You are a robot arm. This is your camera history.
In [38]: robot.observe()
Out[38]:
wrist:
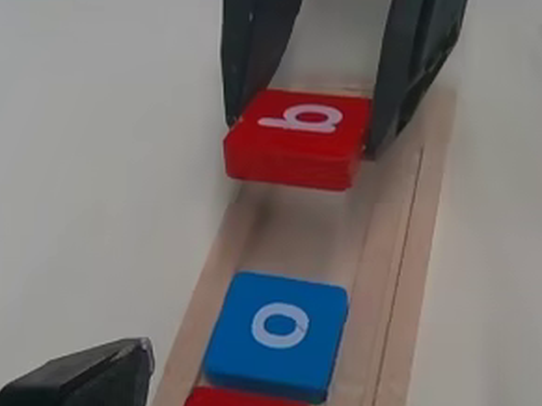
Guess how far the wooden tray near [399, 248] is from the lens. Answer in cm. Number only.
20.0
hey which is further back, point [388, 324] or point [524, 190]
point [524, 190]
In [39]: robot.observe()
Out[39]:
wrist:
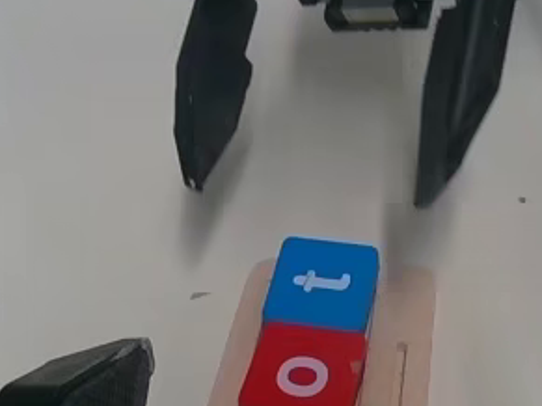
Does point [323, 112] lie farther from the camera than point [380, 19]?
yes
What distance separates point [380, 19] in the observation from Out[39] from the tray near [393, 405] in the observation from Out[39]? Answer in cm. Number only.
12.0
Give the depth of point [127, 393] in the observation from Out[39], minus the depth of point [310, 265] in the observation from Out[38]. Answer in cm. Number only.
-10.4
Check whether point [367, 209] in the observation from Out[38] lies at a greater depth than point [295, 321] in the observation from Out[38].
yes
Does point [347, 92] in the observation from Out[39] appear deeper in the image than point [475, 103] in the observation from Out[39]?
yes
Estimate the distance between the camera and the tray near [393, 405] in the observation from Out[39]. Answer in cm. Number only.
19.4
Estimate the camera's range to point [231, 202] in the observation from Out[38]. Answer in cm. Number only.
22.1
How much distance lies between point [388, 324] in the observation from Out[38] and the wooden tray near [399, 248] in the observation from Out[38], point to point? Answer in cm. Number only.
2.6
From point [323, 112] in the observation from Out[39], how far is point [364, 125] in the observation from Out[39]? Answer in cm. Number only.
2.0
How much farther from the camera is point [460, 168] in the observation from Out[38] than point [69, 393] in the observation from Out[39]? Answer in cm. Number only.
14.6
